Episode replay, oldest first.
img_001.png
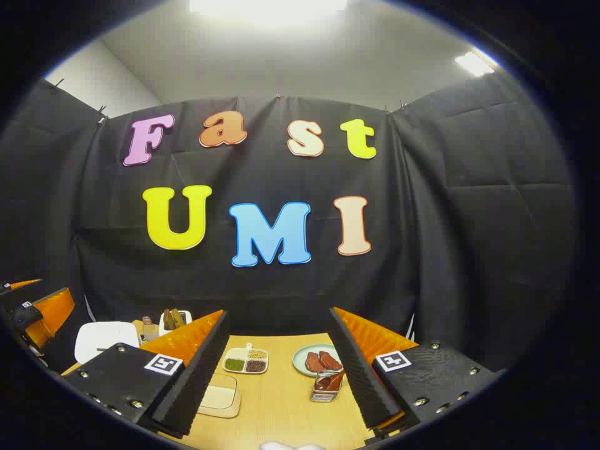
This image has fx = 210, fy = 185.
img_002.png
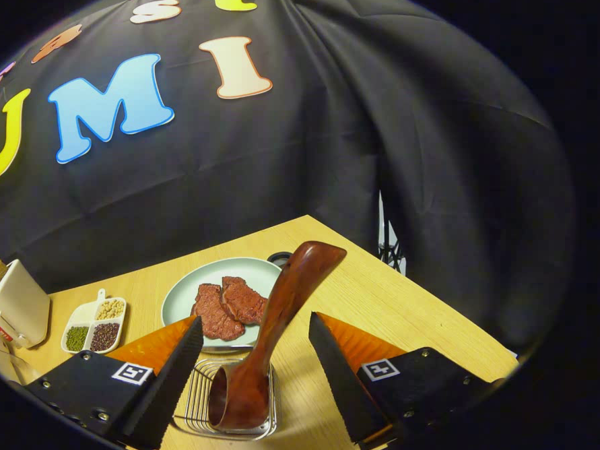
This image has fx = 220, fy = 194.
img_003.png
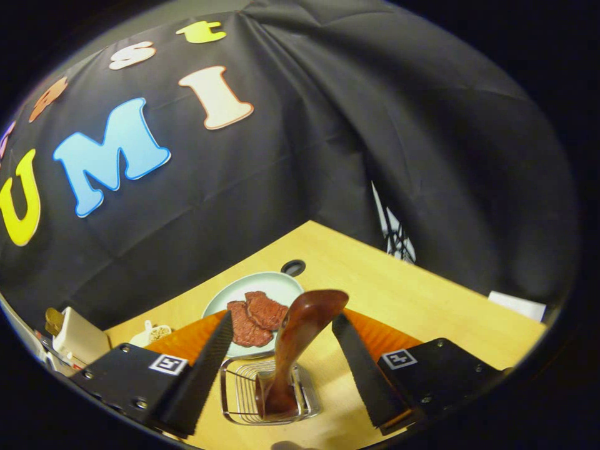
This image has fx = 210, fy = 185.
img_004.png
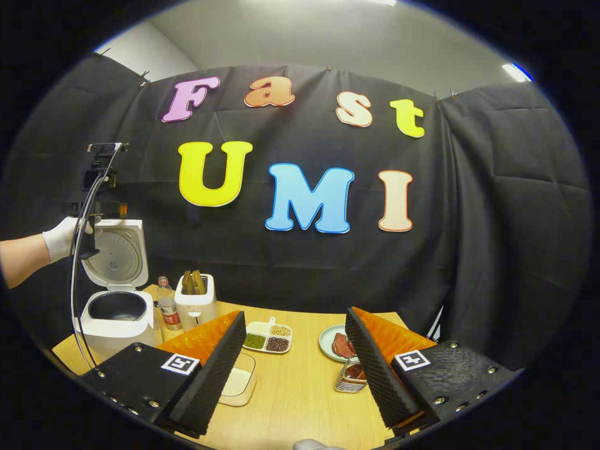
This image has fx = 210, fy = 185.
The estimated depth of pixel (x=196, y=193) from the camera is 0.731m.
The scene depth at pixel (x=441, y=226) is 0.799m.
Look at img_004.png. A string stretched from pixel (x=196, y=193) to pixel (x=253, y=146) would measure 0.319m.
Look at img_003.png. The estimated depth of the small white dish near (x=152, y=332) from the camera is 0.286m.
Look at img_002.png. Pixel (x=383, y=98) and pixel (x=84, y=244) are 0.952m apart.
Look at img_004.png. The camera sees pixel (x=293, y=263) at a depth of 0.802m.
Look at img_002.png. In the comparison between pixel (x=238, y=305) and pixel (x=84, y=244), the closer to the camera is pixel (x=238, y=305).
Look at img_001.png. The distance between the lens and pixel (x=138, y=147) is 0.700m.
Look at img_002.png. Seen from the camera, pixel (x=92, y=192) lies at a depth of 0.341m.
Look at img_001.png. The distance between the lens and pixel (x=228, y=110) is 0.831m.
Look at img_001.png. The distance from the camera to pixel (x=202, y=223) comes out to 0.768m.
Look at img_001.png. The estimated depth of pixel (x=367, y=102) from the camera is 1.094m.
